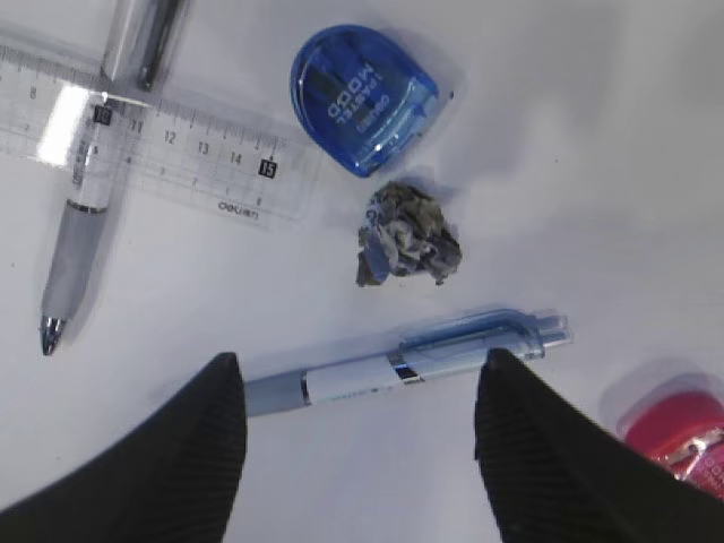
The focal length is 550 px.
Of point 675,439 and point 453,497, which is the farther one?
point 453,497

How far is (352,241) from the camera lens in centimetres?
18.9

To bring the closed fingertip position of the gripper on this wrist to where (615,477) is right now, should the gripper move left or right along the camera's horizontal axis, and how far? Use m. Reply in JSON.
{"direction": "right", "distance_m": 0.034}

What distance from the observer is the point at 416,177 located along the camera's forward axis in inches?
7.25

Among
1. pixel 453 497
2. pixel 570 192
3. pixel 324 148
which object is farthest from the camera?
pixel 453 497

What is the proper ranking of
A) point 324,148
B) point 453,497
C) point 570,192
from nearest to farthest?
point 324,148, point 570,192, point 453,497

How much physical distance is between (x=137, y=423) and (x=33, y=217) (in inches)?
3.22

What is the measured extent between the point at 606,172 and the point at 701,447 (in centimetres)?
10.4

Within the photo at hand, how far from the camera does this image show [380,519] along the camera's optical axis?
0.22 meters

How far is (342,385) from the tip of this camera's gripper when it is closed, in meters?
0.08

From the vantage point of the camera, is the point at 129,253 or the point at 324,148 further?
the point at 129,253

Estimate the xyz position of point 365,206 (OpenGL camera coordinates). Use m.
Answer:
(0.001, 0.015, -0.186)

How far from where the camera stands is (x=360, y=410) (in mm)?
207

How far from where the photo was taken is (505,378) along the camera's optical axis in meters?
0.10

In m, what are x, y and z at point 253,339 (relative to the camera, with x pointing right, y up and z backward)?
(-0.039, -0.032, -0.198)

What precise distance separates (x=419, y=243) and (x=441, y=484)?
0.340 feet

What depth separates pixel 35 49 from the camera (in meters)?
0.17

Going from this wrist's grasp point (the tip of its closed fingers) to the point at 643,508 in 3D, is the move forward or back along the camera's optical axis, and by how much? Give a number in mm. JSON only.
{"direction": "back", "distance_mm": 56}

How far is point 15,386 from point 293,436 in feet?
0.33

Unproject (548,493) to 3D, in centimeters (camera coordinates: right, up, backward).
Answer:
(2.7, -3.6, -8.2)

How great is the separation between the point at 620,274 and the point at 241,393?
0.14m

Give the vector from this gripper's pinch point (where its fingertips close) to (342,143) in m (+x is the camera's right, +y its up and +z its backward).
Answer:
(-0.005, 0.057, -0.043)

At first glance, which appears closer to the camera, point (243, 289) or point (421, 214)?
point (421, 214)

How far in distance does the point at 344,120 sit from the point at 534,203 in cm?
7.2

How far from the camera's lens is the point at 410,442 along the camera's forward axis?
211mm

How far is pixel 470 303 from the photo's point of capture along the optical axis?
0.20 m

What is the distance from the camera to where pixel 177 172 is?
0.17 metres
